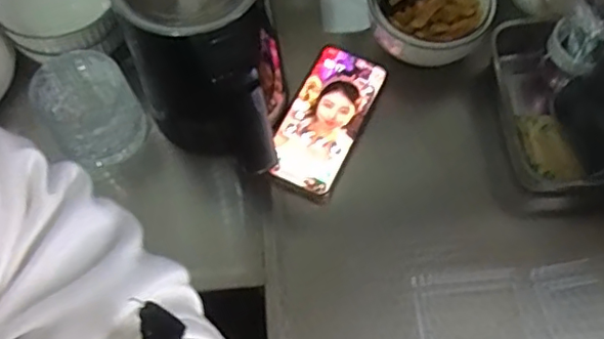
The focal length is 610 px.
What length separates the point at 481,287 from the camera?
0.547 metres

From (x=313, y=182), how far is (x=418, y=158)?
0.560 meters

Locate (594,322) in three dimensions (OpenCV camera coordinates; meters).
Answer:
(0.261, 0.136, 0.531)

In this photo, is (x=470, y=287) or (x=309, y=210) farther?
(x=309, y=210)

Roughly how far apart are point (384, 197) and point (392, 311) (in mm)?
611

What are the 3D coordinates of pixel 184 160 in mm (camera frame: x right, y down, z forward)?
(-117, -9, 622)

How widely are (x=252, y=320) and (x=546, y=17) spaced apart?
0.419m

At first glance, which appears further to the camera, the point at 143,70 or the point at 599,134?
the point at 143,70

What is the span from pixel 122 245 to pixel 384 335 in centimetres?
29.6

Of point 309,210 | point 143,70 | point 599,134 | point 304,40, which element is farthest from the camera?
point 309,210

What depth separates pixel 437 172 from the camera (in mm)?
1113

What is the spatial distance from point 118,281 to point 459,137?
0.887 m

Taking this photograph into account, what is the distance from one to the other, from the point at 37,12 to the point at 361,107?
34.1cm

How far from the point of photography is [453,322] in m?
0.533

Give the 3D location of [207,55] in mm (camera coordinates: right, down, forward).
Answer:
(-80, -96, 521)

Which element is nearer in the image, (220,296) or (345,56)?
(220,296)

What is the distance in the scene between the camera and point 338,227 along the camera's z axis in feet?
3.753

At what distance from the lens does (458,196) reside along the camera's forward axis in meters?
1.136

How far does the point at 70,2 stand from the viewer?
0.635m

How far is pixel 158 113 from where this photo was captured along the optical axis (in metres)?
0.623

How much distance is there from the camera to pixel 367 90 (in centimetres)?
62.2

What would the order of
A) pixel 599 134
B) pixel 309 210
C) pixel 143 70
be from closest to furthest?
pixel 599 134
pixel 143 70
pixel 309 210

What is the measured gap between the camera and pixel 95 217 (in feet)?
1.014
